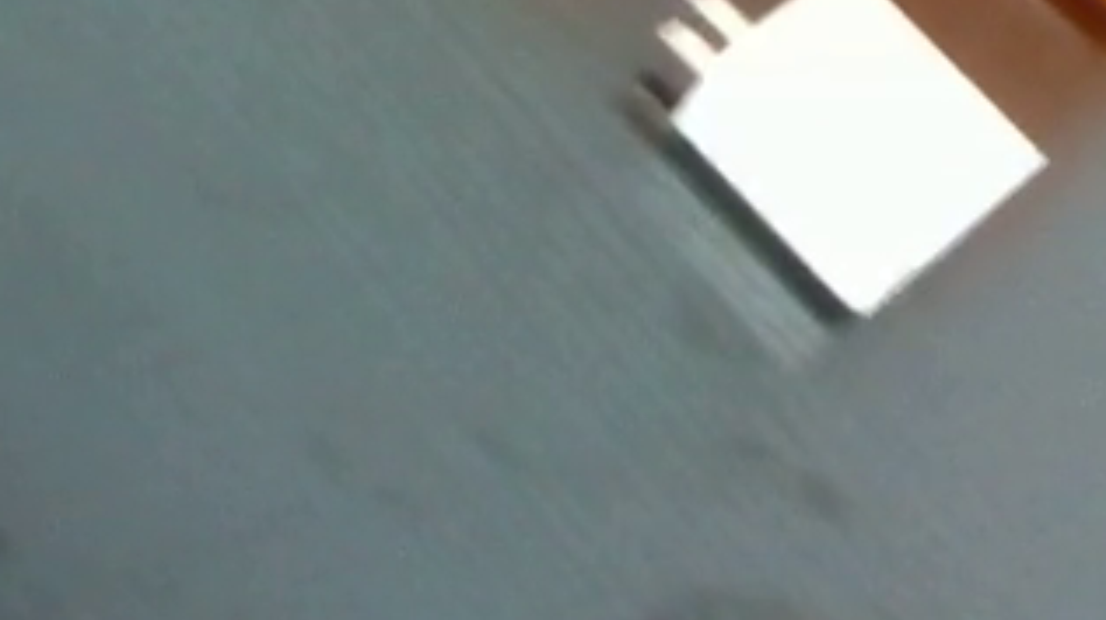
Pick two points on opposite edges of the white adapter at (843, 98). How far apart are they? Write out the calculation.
Physical size ~ 5.1 cm
Opposite edges: (746, 197), (916, 26)
Size in pixels = sqrt((916 - 746)**2 + (197 - 26)**2) = 241 px
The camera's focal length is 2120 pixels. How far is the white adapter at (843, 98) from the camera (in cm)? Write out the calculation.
Depth = focal length * physical size / size in pixels = 2120 * 5.1 / 241 = 44.9 cm
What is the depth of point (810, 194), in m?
0.43
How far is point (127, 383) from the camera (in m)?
0.37
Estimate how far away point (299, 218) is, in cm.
40.4
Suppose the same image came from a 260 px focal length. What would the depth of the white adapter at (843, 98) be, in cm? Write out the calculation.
Depth = focal length * physical size / size in pixels = 260 * 5.1 / 241 = 5.5 cm
